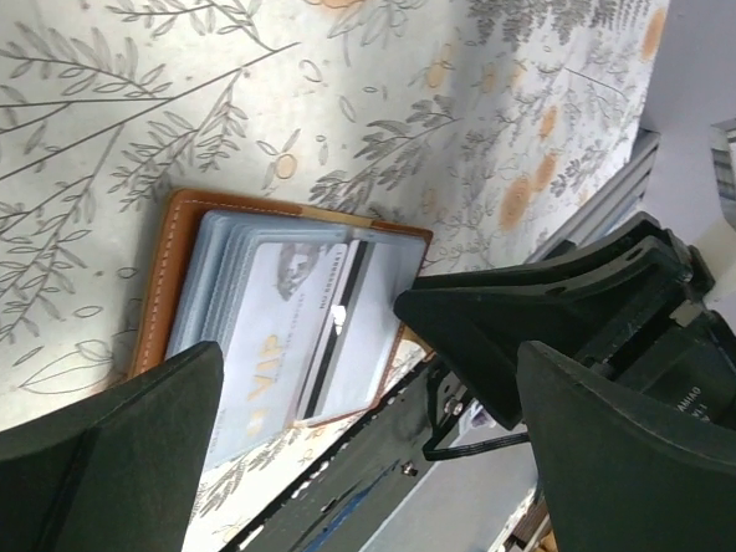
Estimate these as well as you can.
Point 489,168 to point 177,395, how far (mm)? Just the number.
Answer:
240
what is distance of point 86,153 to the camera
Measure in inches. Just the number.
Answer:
5.5
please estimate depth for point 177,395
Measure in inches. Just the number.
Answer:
4.5
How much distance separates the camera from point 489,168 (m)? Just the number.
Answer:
0.309
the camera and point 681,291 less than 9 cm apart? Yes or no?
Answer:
no
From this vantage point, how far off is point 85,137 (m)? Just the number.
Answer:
0.138
